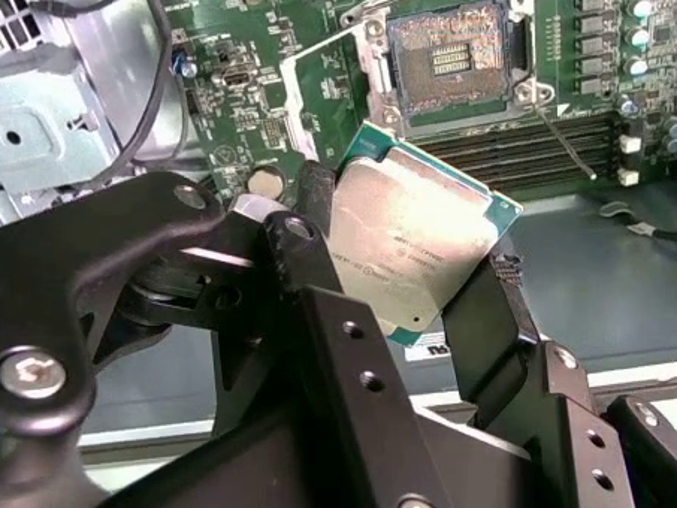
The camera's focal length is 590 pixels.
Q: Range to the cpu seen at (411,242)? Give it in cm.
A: About 14.8 cm.
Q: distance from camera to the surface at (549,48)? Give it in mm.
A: The camera is 297 mm from the surface at (549,48).
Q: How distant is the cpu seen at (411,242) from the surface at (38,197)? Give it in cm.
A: Estimated: 21.4 cm.
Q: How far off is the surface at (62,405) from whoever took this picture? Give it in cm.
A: 6.1 cm.
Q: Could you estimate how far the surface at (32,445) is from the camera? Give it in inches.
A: 2.3 in.
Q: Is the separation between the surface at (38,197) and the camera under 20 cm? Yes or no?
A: No.
